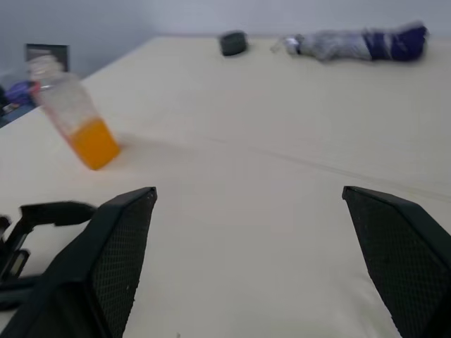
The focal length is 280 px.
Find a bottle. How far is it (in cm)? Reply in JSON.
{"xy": [58, 91], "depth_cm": 35.8}
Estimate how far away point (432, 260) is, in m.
0.06
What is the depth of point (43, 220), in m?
0.29
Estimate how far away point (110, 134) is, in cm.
42.7
